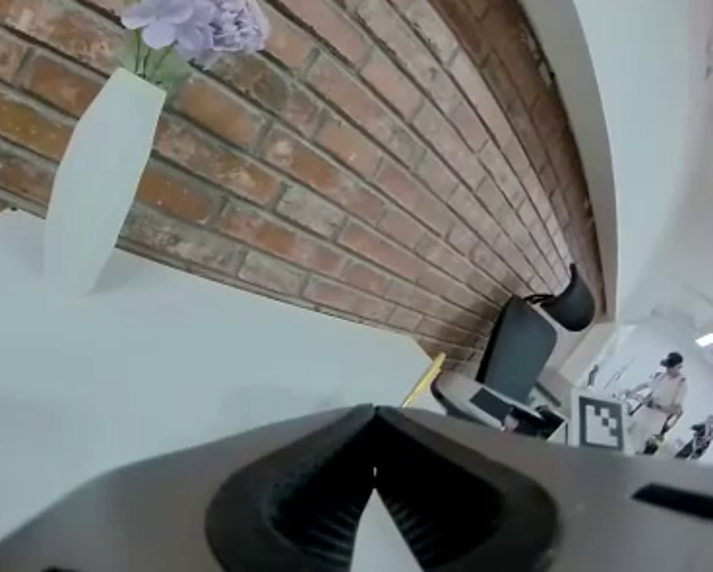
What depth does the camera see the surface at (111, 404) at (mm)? 208 mm.
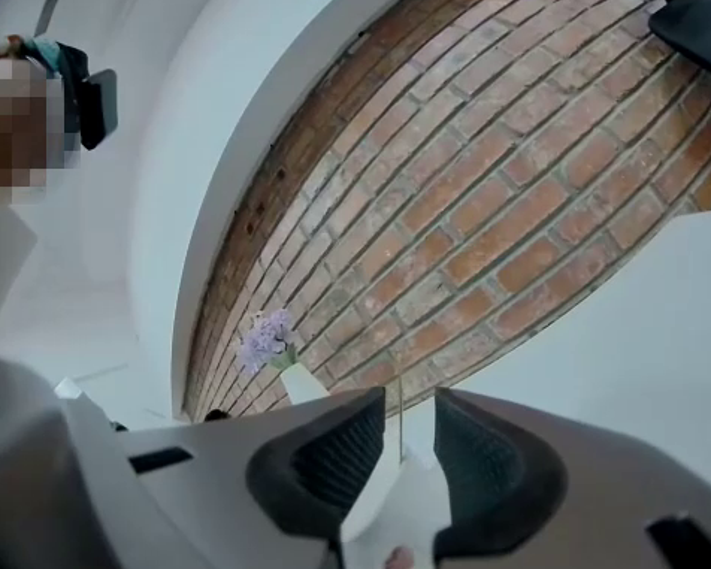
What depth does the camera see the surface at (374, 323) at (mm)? 454 mm.
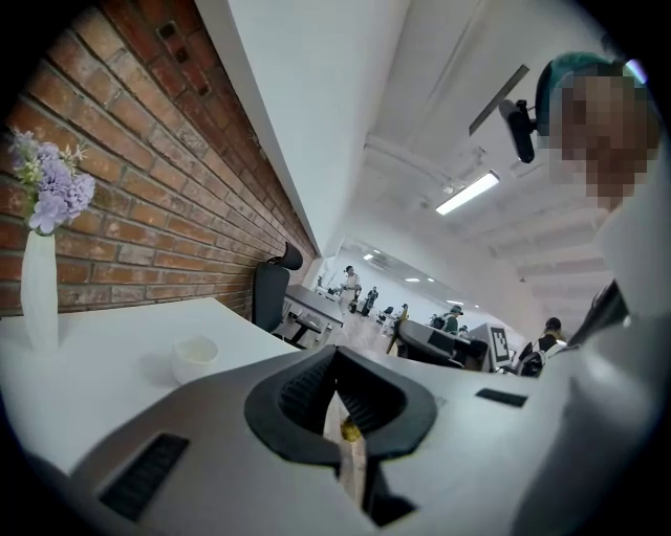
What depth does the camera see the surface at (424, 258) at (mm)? 3259 mm.
